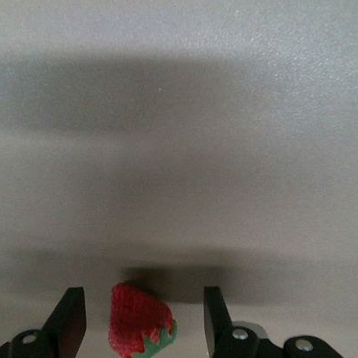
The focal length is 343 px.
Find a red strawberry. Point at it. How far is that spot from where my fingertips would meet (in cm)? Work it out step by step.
Where the fingertips would meet: at (143, 303), depth ≈ 16.4 cm
Red strawberry: at (138, 328), depth ≈ 15.3 cm
Ahead = object depth − fingertip depth = 15.3 − 16.4 = -1.1 cm
Right of the fingertips ≈ -0.2 cm
Down from the fingertips ≈ 0.7 cm
Total distance = √(ahead² + right² + down²) = √((-1.1)² + (-0.2)² + 0.7²) = 1.3 cm
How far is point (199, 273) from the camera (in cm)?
16.7
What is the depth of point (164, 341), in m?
0.158
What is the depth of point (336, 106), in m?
0.139
